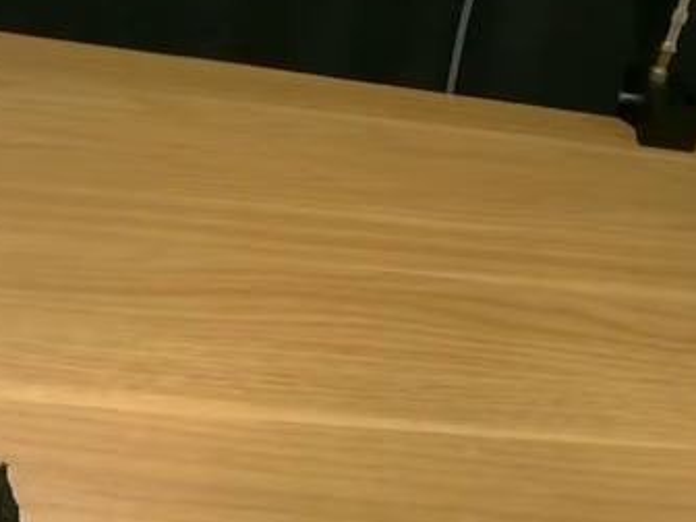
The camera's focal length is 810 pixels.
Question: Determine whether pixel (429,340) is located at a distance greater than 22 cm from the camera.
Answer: yep

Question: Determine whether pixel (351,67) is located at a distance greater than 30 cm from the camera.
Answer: yep

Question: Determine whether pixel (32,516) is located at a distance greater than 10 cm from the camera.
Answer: yep

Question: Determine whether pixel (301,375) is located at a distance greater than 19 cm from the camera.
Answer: yep

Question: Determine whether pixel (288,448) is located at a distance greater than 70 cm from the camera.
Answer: nope

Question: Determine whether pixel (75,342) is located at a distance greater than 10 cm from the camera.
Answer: yep

